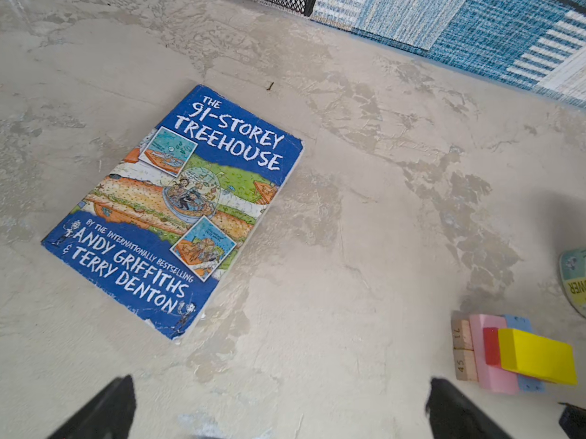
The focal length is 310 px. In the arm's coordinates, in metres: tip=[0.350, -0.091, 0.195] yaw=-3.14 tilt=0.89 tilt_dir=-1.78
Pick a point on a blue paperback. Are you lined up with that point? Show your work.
Blue paperback: pixel (174, 209)
Spot straight below the gripper: (224, 345)
Offset right in the picture ≈ -0.050 m
Offset up in the picture ≈ 0.098 m
Picture right, in the arm's axes = (cos(yaw), sin(yaw)) = (cos(-3.14), sin(-3.14)) = (-1.000, -0.002)
Picture up, in the arm's axes = (-sin(yaw), cos(yaw)) = (0.002, -1.000)
Move = offset right × picture right + offset up × picture up = -0.050 × (-1.000, -0.002) + 0.098 × (0.002, -1.000) = (0.050, -0.098) m
Goal = tip + move = (0.350, -0.091) + (0.050, -0.098) = (0.400, -0.189) m
Distance to move = √(0.050² + (-0.098)²) = 0.110 m
Lined up (within 0.02 m)? 0.110 ≥ 0.02, so no
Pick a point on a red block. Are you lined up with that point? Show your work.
Red block: pixel (490, 347)
Spot straight below the gripper: (224, 345)
Offset right in the picture ≈ 0.230 m
Offset up in the picture ≈ -0.005 m
Picture right, in the arm's axes = (cos(yaw), sin(yaw)) = (cos(-3.14), sin(-3.14)) = (-1.000, -0.002)
Picture up, in the arm's axes = (-sin(yaw), cos(yaw)) = (0.002, -1.000)
Move = offset right × picture right + offset up × picture up = 0.230 × (-1.000, -0.002) + (-0.005) × (0.002, -1.000) = (-0.230, 0.005) m
Goal = tip + move = (0.350, -0.091) + (-0.230, 0.005) = (0.120, -0.086) m
Distance to move = √((-0.230)² + 0.005²) = 0.230 m
Lined up (within 0.02 m)? 0.230 ≥ 0.02, so no
